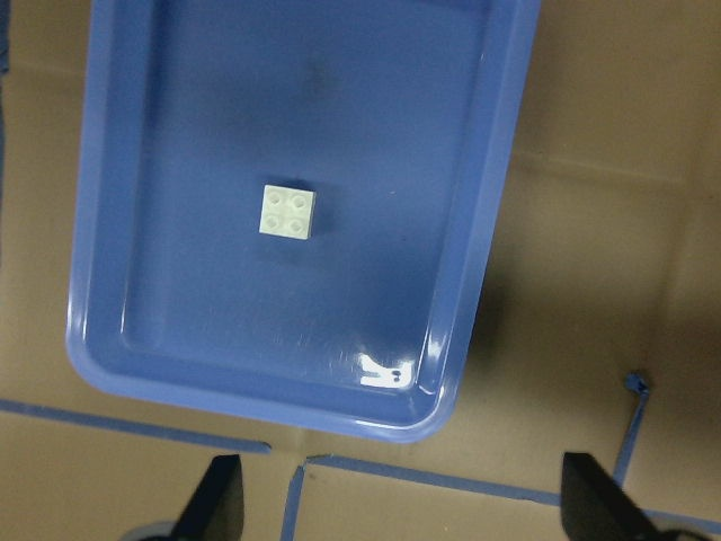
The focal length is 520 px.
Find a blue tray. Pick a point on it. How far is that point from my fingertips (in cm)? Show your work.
Where the fingertips would meet: pixel (403, 459), depth ≈ 16.0 cm
Blue tray: pixel (376, 106), depth ≈ 37.0 cm
Ahead = object depth - fingertip depth = 37.0 - 16.0 = 21.0 cm
Right of the fingertips ≈ -0.4 cm
Down from the fingertips ≈ -17.4 cm
Total distance = sqrt(ahead^2 + right^2 + down^2) = sqrt(21.0^2 + (-0.4)^2 + (-17.4)^2) = 27.3 cm
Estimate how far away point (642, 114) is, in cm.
37.1
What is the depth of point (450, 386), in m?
0.36
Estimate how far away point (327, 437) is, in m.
0.41
